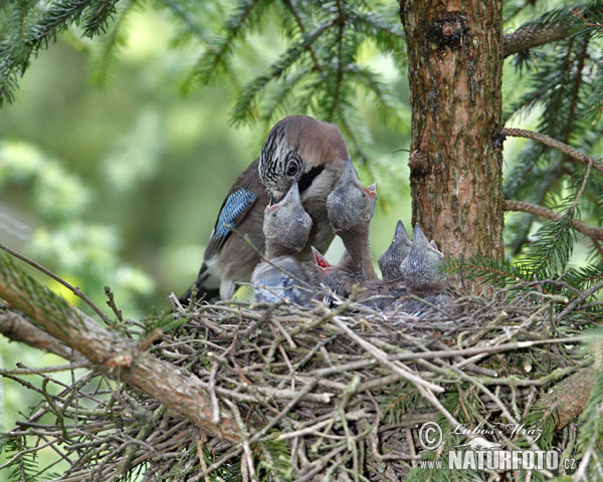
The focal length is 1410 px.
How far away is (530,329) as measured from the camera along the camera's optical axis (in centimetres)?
416

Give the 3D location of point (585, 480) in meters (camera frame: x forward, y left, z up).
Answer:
(2.85, -0.57, -0.48)

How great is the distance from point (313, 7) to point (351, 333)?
3.20m

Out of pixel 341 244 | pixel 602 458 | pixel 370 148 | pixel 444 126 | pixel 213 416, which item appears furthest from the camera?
pixel 341 244

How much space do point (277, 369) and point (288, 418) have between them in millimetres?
302

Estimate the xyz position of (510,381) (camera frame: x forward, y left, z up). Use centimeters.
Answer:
(372, -55, -37)

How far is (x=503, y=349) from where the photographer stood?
375 cm

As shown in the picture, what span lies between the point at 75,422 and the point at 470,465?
4.41 ft

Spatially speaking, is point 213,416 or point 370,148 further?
point 370,148

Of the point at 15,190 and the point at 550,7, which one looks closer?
the point at 550,7

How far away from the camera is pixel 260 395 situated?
151 inches

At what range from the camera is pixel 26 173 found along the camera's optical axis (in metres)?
8.00

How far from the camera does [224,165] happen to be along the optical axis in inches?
521

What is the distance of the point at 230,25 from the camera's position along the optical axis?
650cm

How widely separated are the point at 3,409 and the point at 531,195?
2.79m

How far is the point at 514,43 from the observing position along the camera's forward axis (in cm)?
545

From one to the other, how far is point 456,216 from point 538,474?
1.77m

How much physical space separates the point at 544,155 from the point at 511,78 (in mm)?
1417

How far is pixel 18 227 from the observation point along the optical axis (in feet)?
20.9

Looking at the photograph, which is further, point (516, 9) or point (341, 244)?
point (341, 244)

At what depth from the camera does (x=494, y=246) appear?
16.9 feet

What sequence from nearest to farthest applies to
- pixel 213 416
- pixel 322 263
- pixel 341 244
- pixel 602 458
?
1. pixel 602 458
2. pixel 213 416
3. pixel 322 263
4. pixel 341 244

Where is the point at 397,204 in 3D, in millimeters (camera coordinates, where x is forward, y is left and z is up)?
(9891, -675, 258)
